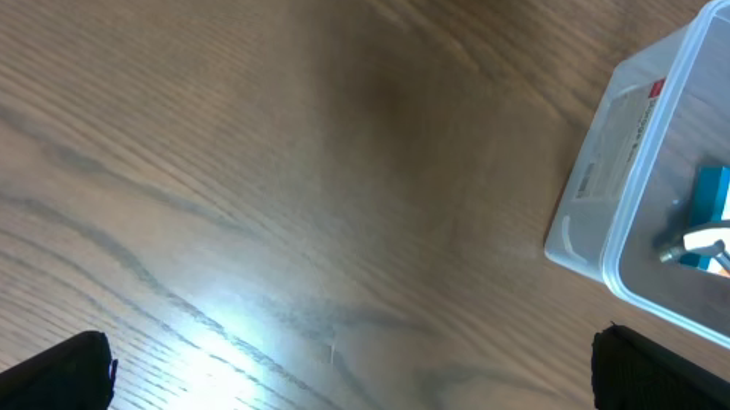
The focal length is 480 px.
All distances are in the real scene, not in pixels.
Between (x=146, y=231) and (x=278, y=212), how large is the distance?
0.298 feet

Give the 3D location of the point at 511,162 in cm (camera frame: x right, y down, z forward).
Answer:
(10.9, -3.2, 35.3)

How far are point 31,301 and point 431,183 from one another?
0.942 ft

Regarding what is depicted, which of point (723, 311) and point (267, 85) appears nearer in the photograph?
point (267, 85)

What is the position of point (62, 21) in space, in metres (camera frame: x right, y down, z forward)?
(-0.210, -0.127, 0.318)

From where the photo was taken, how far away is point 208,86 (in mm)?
329

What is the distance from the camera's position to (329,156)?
339 millimetres

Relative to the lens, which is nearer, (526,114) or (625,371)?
(625,371)

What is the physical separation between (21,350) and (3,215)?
0.09 m

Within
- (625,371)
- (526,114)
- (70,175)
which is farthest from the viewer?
(526,114)

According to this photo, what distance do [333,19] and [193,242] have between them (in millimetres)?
188

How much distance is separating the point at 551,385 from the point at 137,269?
0.31m

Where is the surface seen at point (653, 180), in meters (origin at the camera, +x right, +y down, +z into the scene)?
(0.222, -0.019, 0.364)

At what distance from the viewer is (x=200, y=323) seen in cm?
33.1

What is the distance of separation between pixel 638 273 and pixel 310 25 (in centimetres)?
30.9

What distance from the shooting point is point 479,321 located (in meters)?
0.35

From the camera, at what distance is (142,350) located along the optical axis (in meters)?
0.33

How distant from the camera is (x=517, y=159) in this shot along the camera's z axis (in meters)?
0.35

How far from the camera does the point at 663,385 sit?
7.5 centimetres

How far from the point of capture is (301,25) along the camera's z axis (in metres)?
0.34

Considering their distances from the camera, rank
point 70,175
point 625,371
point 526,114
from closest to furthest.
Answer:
point 625,371
point 70,175
point 526,114

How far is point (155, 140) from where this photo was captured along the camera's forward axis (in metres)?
0.33

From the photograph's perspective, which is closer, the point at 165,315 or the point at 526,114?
the point at 165,315
